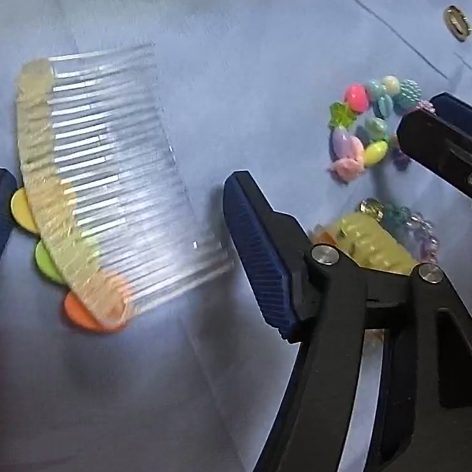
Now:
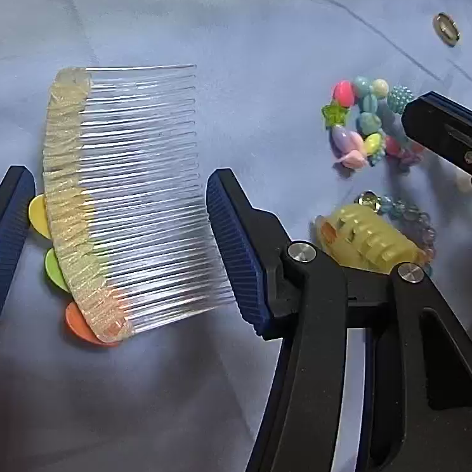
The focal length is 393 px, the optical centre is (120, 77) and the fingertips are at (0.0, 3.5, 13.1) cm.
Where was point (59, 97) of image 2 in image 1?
[27, 89]
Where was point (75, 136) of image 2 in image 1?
[47, 126]
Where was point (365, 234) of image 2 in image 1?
[367, 249]
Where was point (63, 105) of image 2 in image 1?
[31, 97]
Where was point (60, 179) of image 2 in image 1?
[38, 170]
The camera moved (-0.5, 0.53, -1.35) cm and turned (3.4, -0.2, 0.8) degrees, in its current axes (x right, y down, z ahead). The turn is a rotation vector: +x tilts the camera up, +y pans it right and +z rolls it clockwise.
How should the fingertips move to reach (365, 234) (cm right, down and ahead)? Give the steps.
In image 1: (367, 249)
Lens distortion: too large to triangulate
Depth by eye ≈ 11.1 cm
Right of the camera ≈ 8.6 cm
Down from the camera ≈ 5.6 cm
From the fingertips = (right, down, depth) − fingertips = (8.6, 5.6, 11.1) − (0.0, 3.5, 13.1) = (8.6, 2.1, -2.0) cm
Between the fingers? no
